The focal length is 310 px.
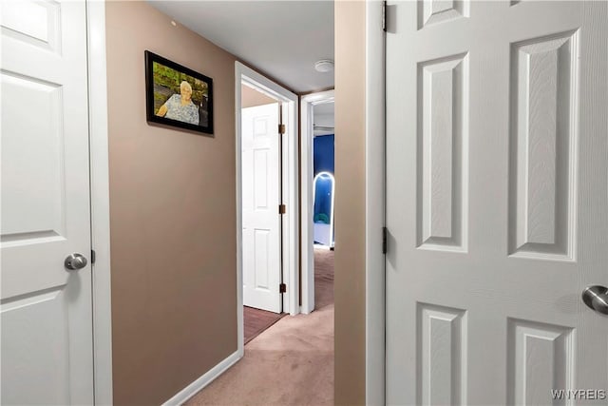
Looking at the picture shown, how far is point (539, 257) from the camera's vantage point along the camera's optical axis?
2.94ft

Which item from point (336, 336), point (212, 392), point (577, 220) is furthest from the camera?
point (212, 392)

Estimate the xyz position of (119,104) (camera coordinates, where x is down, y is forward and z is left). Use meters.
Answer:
(-0.47, 1.46, 0.88)

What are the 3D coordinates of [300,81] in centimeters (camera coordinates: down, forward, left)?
(-106, 266, 3)

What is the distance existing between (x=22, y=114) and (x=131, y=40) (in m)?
0.62

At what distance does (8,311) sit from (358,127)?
146 centimetres

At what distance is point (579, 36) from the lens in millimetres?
840

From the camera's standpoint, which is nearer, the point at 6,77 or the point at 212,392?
the point at 6,77

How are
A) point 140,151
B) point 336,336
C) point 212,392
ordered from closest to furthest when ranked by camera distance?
point 336,336
point 140,151
point 212,392

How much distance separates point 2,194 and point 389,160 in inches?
55.2

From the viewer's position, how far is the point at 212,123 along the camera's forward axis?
1.97 metres

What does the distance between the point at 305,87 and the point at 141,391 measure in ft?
8.29

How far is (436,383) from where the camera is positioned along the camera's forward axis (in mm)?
1047

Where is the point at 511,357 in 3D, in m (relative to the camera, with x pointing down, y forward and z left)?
(0.48, 0.94, -0.64)

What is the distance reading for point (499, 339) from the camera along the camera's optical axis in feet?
3.11

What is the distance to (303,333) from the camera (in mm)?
2654

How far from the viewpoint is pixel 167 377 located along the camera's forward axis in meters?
1.71

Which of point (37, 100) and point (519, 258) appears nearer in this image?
point (519, 258)

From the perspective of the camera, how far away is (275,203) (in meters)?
3.01

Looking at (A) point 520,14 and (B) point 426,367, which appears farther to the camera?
(B) point 426,367

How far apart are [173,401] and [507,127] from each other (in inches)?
81.9

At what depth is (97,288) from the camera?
1386mm

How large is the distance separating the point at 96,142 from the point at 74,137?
0.27 ft
